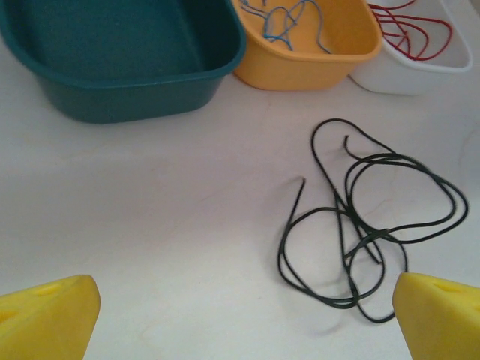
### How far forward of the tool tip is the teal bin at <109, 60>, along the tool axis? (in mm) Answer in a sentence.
For the fingertips to be even with the teal bin at <109, 60>, the arm must advance 208 mm.

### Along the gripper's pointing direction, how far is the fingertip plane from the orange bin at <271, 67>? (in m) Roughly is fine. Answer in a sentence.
Measured along the approach axis, the fingertips are short of the orange bin at <271, 67> by 0.21 m.

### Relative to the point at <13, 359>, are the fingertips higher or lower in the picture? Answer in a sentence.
The fingertips are higher in the picture.

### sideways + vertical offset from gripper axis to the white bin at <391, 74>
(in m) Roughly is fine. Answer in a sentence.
Move the gripper 0.17 m to the right and 0.04 m up.

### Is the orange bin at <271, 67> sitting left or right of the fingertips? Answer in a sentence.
Relative to the end effector, the orange bin at <271, 67> falls on the right.

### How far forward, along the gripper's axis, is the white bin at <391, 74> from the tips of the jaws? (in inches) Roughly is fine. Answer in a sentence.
Only counting the approach direction, the white bin at <391, 74> is forward of the fingertip plane by 11 in.

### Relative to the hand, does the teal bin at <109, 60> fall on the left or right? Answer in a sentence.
Relative to the gripper, the teal bin at <109, 60> is on the left.

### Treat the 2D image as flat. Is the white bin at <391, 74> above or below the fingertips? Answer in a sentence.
In the 2D image, the white bin at <391, 74> is above the fingertips.

